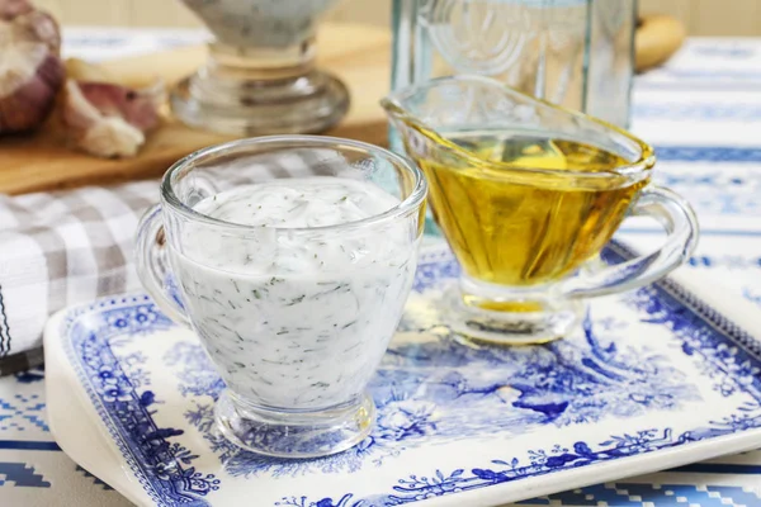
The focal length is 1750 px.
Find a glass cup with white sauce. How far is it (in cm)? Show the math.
Position in the image: (287, 278)
Endpoints: (277, 136), (299, 455)
Apparent size = √((299 − 277)² + (455 − 136)²) = 320 px
Real size ≈ 8.5 cm
Depth = focal length × real size ÷ apparent size = 1750 × 8.5 ÷ 320 = 46.5 cm
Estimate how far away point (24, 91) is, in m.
0.659
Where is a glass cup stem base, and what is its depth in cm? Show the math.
Position in the image: (260, 93)
Endpoints: (170, 94), (348, 93)
Apparent size = √((348 − 170)² + (94 − 93)²) = 178 px
Real size ≈ 7.1 cm
Depth = focal length × real size ÷ apparent size = 1750 × 7.1 ÷ 178 = 69.8 cm
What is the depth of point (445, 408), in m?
0.490
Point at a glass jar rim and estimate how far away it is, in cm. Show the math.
Position in the image: (296, 142)
Endpoints: (161, 180), (425, 180)
Apparent size = 425 − 161 = 264 px
Real size ≈ 7.1 cm
Depth = focal length × real size ÷ apparent size = 1750 × 7.1 ÷ 264 = 47.1 cm
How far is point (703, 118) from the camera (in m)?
0.760
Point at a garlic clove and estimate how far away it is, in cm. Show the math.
Position in the image: (108, 118)
Endpoints: (64, 108), (154, 126)
Apparent size = √((154 − 64)² + (126 − 108)²) = 92 px
Real size ≈ 3.5 cm
Depth = focal length × real size ÷ apparent size = 1750 × 3.5 ÷ 92 = 66.6 cm
